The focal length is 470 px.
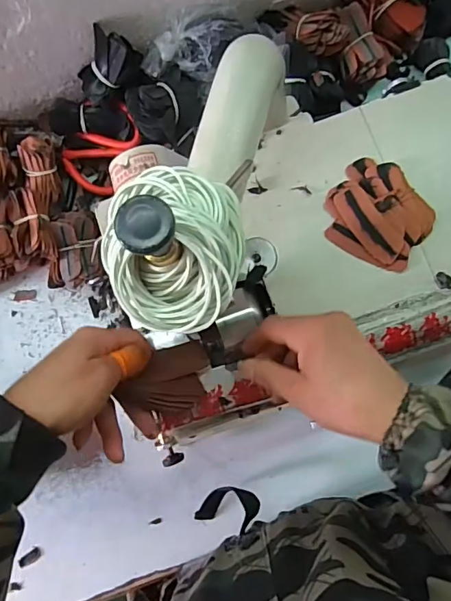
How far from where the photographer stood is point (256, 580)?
34.2 centimetres

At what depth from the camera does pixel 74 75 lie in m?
0.530

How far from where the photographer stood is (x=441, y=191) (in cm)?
40.2

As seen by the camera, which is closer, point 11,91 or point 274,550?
point 274,550

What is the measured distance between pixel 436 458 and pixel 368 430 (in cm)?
4.3

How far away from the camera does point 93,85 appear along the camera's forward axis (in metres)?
0.503

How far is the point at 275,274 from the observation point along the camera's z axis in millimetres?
404

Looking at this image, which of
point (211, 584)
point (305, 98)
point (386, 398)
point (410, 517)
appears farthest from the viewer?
point (305, 98)

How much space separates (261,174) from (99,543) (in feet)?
1.409

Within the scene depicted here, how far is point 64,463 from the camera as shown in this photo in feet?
1.767

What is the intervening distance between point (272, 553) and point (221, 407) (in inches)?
4.60

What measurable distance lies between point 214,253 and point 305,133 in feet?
0.850

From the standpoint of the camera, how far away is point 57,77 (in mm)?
526

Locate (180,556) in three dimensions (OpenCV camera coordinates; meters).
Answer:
(-0.048, 0.273, 0.506)

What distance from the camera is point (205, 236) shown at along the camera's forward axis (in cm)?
20.4

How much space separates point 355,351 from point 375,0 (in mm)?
440

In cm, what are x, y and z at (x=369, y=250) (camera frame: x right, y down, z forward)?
(11.9, -4.1, 39.4)

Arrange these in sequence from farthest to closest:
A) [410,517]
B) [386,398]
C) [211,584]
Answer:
1. [410,517]
2. [211,584]
3. [386,398]

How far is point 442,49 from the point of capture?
544 mm

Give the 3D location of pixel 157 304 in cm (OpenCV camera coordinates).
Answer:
(-3.2, 0.2, 22.1)

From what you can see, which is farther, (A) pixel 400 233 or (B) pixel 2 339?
(B) pixel 2 339

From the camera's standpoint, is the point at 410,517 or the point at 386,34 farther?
the point at 386,34

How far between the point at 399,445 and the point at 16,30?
1.586 ft
